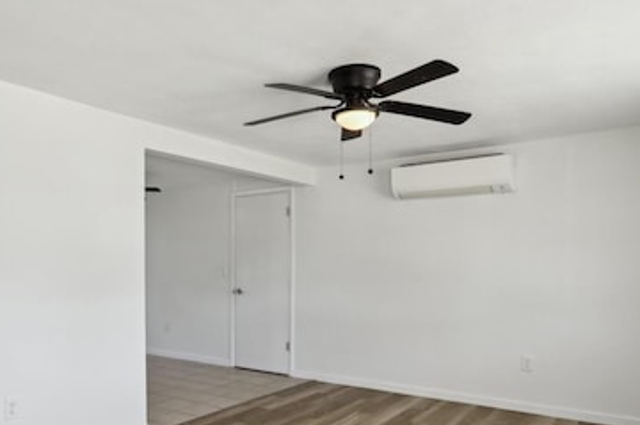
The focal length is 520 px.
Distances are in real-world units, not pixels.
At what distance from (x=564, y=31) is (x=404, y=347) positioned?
130 inches

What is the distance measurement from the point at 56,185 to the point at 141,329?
1199mm

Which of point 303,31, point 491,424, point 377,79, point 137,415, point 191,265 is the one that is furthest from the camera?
point 191,265

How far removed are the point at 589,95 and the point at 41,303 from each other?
360cm

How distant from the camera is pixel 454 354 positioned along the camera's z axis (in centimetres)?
494

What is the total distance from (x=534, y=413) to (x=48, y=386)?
12.7ft

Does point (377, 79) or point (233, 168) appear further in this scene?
point (233, 168)

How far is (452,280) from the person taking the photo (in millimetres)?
5025

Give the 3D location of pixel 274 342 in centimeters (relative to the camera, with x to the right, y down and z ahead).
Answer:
(-53, 151, 590)

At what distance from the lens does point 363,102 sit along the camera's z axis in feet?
9.41

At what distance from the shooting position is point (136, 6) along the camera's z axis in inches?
84.6

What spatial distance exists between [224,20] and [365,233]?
3.45 metres

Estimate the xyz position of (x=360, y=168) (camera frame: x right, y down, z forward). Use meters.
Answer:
(0.37, -0.43, 5.59)

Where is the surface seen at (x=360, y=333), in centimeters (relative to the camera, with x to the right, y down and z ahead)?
(39, 125, 539)

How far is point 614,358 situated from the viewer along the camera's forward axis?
4385 millimetres

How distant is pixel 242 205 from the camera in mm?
6250

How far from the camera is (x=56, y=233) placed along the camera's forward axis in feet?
10.1

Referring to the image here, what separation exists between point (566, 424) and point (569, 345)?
2.04 feet

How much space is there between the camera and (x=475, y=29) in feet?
8.39

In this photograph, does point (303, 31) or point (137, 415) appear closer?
point (303, 31)

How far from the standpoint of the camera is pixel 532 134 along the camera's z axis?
4.62 metres

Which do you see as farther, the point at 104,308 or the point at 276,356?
the point at 276,356

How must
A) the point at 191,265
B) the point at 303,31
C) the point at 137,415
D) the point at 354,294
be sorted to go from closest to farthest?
the point at 303,31 → the point at 137,415 → the point at 354,294 → the point at 191,265
